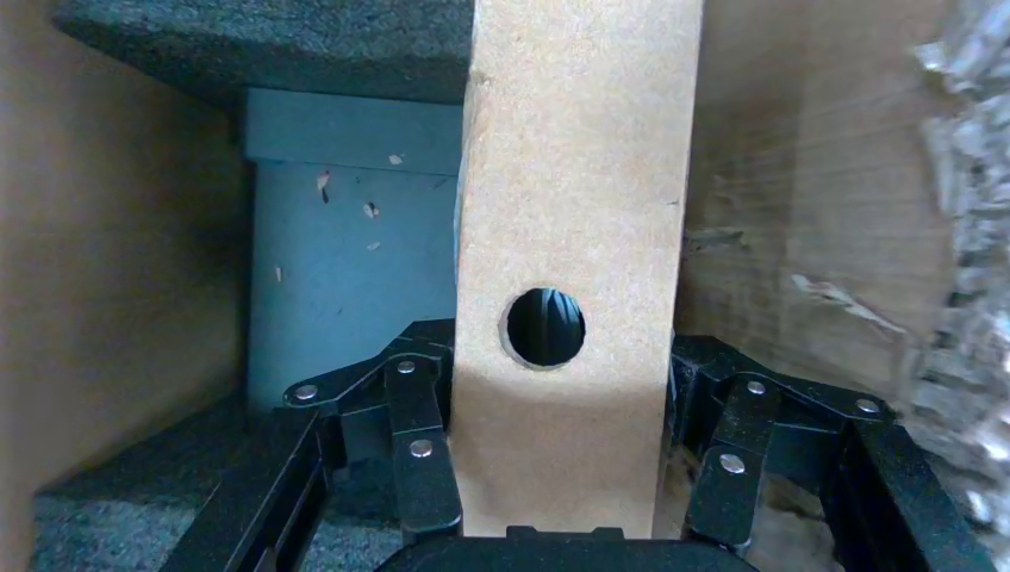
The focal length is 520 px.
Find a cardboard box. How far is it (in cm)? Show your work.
Pixel: (572, 273)
Opposite edges: (458, 256), (678, 276)
Size in pixels = √((678 - 458)² + (276 - 256)²) = 221 px
Actual size ≈ 4.9 cm
Depth = focal length · actual size / size in pixels = 520 · 4.9 / 221 = 11.5 cm
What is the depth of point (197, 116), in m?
0.327
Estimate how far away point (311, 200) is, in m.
0.325
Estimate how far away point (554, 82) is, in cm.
11.2
